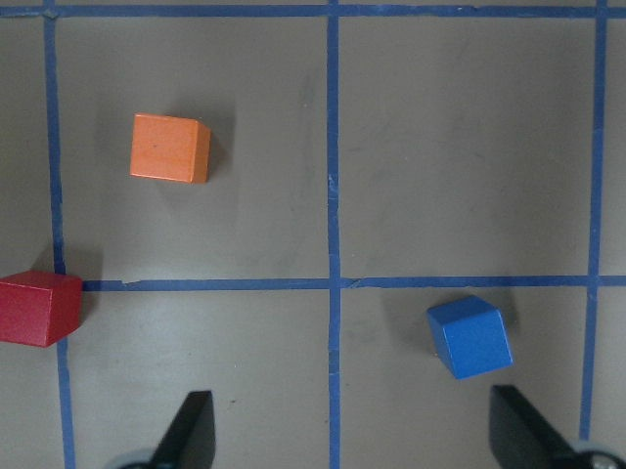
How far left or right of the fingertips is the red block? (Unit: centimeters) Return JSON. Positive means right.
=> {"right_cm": -22.9}
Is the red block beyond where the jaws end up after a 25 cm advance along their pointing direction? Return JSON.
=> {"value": false}
